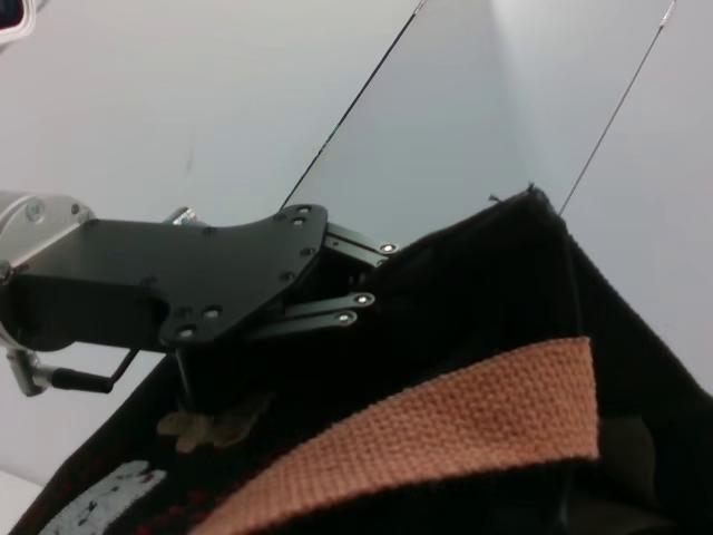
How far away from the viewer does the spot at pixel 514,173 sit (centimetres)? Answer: about 80.1 centimeters
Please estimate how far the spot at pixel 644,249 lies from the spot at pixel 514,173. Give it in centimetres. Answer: about 18.4 centimeters
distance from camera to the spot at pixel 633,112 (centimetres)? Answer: about 77.3 centimeters
